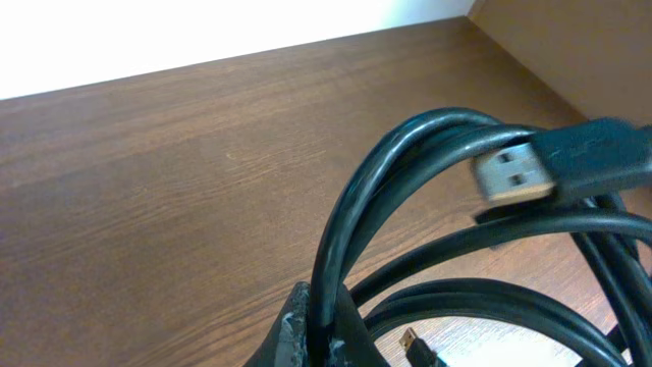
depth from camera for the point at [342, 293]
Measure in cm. ~8.5 cm
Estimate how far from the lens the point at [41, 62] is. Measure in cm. ~41.9 cm
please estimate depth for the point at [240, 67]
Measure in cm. ~55.2 cm
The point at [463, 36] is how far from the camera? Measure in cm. ~77.1 cm
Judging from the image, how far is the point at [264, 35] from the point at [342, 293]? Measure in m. ~0.568 m
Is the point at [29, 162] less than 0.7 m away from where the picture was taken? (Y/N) Y
